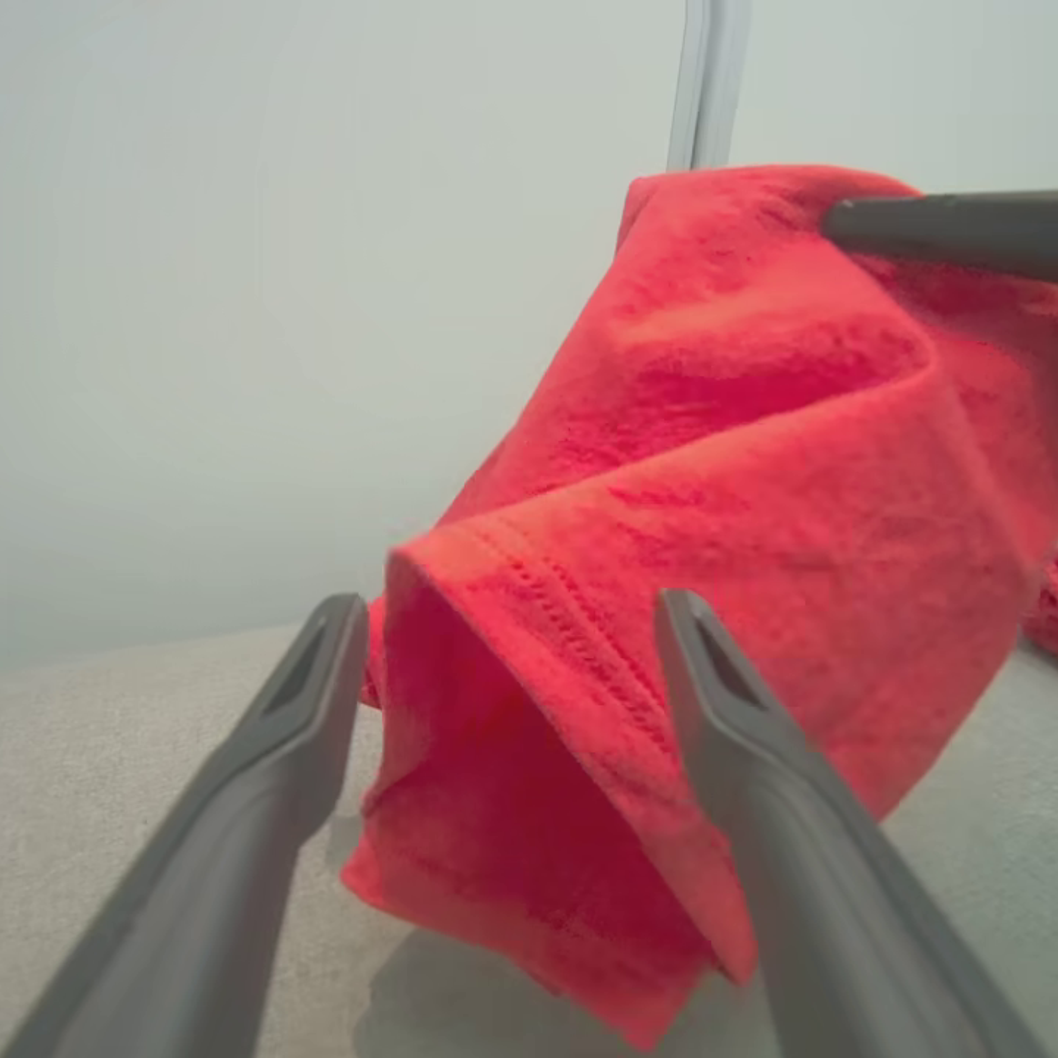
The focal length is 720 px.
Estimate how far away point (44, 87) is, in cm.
48.8
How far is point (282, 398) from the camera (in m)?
0.637
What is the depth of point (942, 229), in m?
0.169
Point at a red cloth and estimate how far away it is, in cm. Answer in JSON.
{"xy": [788, 450], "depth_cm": 14.5}
